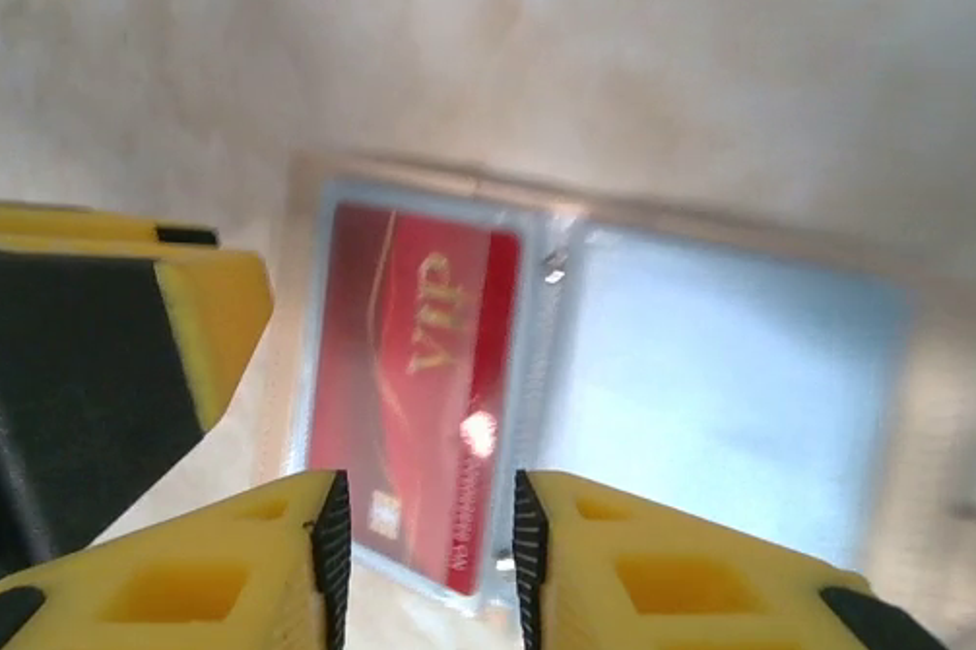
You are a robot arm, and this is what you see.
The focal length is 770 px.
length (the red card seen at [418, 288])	9 cm
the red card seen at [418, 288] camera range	18 cm
